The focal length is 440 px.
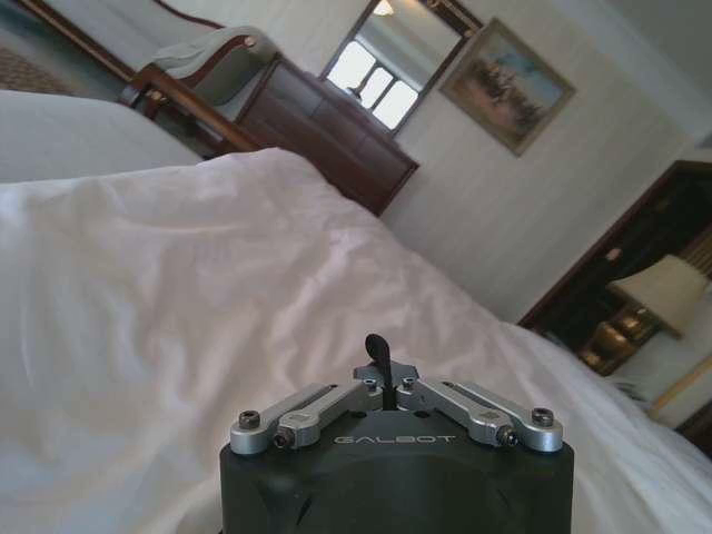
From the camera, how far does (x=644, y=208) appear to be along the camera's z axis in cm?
321.3

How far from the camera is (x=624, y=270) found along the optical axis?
3.311 meters

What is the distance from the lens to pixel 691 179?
3.043 meters

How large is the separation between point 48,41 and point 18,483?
10.980 feet

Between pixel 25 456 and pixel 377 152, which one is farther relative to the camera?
pixel 377 152

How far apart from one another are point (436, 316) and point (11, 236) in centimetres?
80.2

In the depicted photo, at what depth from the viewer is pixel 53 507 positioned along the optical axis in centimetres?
21.2

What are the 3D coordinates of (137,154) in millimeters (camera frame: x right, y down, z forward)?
(-544, -292, 1073)

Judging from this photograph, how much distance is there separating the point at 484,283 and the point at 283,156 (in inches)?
103.56

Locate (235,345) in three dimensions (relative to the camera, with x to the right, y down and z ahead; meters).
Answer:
(-0.114, 0.067, 0.407)

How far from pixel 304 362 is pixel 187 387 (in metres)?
0.157

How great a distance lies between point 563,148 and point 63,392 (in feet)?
11.658

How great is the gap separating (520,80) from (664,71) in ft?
3.311

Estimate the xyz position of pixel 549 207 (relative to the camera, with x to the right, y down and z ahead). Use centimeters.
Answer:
(145.6, -50.0, 335.5)

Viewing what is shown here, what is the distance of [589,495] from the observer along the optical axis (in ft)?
2.293

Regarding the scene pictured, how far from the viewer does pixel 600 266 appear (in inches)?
132.18

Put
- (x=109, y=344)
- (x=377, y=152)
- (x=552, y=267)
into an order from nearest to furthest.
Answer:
(x=109, y=344) → (x=377, y=152) → (x=552, y=267)

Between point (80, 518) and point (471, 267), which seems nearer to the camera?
point (80, 518)

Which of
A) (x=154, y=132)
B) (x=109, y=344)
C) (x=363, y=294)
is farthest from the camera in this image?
(x=154, y=132)

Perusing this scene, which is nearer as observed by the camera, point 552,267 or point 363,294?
point 363,294

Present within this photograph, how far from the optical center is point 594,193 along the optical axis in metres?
3.318

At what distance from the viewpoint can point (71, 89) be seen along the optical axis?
2.316 metres

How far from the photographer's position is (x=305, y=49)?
9.955ft
